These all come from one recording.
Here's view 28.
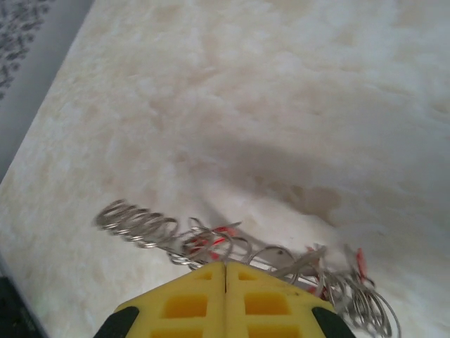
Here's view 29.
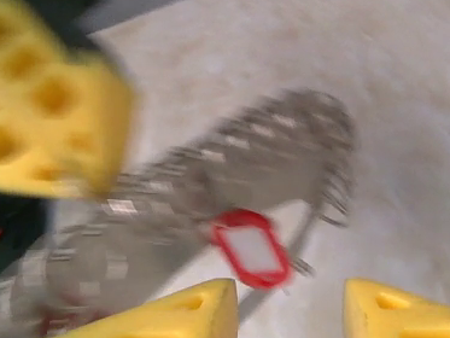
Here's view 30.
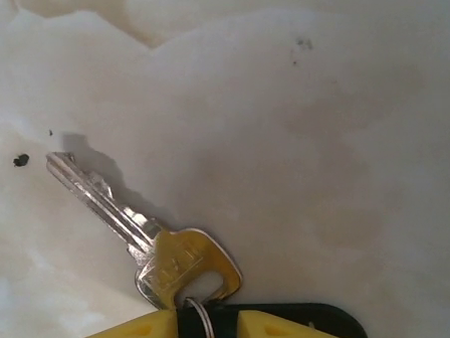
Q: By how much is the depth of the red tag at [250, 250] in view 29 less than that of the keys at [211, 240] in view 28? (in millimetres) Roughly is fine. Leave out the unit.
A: 84
